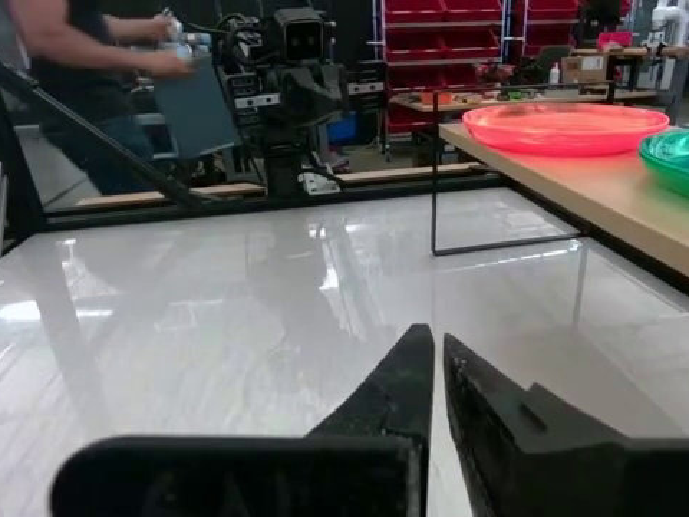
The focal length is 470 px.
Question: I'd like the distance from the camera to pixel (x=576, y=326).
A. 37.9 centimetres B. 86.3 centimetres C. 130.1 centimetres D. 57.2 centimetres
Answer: A

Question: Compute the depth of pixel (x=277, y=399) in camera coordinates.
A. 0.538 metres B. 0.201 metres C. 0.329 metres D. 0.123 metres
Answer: C

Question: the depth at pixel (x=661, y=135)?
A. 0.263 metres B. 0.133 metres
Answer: A

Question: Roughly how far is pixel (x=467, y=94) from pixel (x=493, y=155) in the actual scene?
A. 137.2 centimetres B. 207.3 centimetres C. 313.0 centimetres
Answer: C

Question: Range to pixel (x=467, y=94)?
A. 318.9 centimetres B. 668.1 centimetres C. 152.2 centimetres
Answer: A

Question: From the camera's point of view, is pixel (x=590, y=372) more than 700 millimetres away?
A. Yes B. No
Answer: B

